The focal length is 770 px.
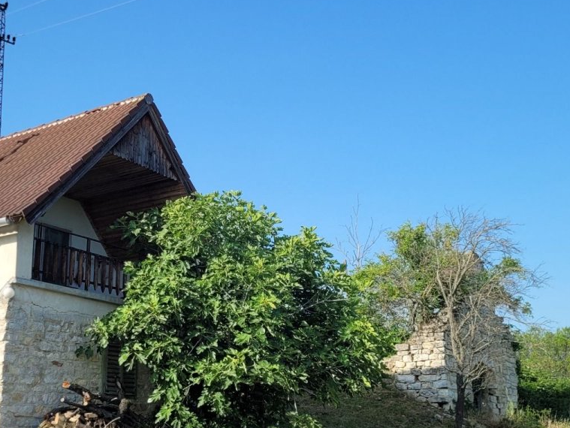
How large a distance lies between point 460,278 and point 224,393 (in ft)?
29.0

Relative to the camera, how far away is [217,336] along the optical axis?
13583 mm

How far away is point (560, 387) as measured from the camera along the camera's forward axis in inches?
1105

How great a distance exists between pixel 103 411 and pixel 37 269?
3.00 m

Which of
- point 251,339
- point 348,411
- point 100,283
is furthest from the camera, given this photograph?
point 348,411

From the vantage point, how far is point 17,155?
1760cm

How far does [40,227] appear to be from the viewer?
15.7m

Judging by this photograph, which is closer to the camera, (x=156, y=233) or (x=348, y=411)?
(x=156, y=233)

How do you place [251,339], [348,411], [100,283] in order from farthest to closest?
1. [348,411]
2. [100,283]
3. [251,339]

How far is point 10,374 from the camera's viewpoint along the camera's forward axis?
13.3m

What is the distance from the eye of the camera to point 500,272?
20742mm

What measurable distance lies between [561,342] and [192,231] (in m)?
52.6

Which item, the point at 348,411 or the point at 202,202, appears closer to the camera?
the point at 202,202

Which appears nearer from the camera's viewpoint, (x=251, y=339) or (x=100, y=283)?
(x=251, y=339)

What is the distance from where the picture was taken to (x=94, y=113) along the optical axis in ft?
58.5

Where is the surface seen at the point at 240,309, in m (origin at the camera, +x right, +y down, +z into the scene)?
(-0.77, 1.66, 13.23)

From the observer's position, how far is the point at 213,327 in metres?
13.8

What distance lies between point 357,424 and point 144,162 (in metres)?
8.36

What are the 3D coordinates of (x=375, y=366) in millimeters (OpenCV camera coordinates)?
(1696, 2863, 14549)

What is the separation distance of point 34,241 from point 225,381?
486cm

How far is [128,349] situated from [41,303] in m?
1.92

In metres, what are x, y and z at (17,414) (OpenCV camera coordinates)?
(-4.73, 3.54, 13.29)

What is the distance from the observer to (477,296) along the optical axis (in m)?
20.0
